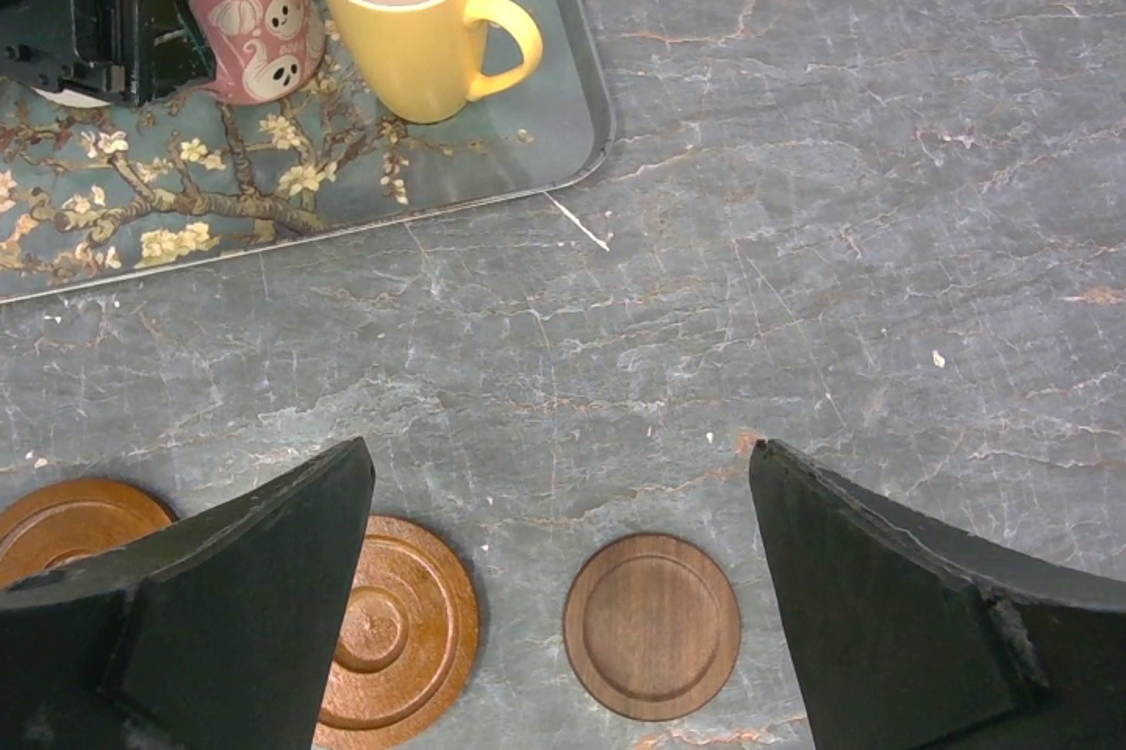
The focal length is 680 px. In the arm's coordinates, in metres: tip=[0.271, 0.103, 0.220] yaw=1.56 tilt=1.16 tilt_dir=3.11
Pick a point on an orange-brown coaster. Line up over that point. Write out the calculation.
Orange-brown coaster: pixel (78, 516)
Going straight down, the gripper lands at: (545, 518)
Error right in the image ≈ -0.232 m
Error up in the image ≈ -0.003 m
Image right, in the arm's axes = (cos(yaw), sin(yaw)) = (cos(1.56), sin(1.56)) = (0.011, 1.000)
Image up, in the arm's axes = (-sin(yaw), cos(yaw)) = (-1.000, 0.011)
Move = error right × image right + error up × image up = -0.232 × (0.011, 1.000) + (-0.003) × (-1.000, 0.011) = (0.000, -0.232) m
Goal = tip + move = (0.271, 0.103) + (0.000, -0.232) = (0.271, -0.129) m
Distance to move = √(0.000² + (-0.232)²) = 0.232 m
Already lined up (within 0.02 m)? 0.232 ≥ 0.02, so no
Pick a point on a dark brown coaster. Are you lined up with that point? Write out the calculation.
Dark brown coaster: pixel (649, 605)
Going straight down, the gripper lands at: (545, 518)
Error right in the image ≈ 0.053 m
Error up in the image ≈ -0.043 m
Image right, in the arm's axes = (cos(yaw), sin(yaw)) = (cos(1.56), sin(1.56)) = (0.011, 1.000)
Image up, in the arm's axes = (-sin(yaw), cos(yaw)) = (-1.000, 0.011)
Move = error right × image right + error up × image up = 0.053 × (0.011, 1.000) + (-0.043) × (-1.000, 0.011) = (0.044, 0.053) m
Goal = tip + move = (0.271, 0.103) + (0.044, 0.053) = (0.315, 0.156) m
Distance to move = √(0.044² + 0.053²) = 0.069 m
Lined up (within 0.02 m)? 0.069 ≥ 0.02, so no
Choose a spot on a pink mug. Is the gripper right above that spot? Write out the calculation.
Pink mug: pixel (263, 32)
Going straight down, the gripper lands at: (545, 518)
Error right in the image ≈ -0.152 m
Error up in the image ≈ 0.243 m
Image right, in the arm's axes = (cos(yaw), sin(yaw)) = (cos(1.56), sin(1.56)) = (0.011, 1.000)
Image up, in the arm's axes = (-sin(yaw), cos(yaw)) = (-1.000, 0.011)
Move = error right × image right + error up × image up = -0.152 × (0.011, 1.000) + 0.243 × (-1.000, 0.011) = (-0.245, -0.149) m
Goal = tip + move = (0.271, 0.103) + (-0.245, -0.149) = (0.026, -0.046) m
Distance to move = √((-0.245)² + (-0.149)²) = 0.287 m
Lined up (within 0.02 m)? 0.287 ≥ 0.02, so no
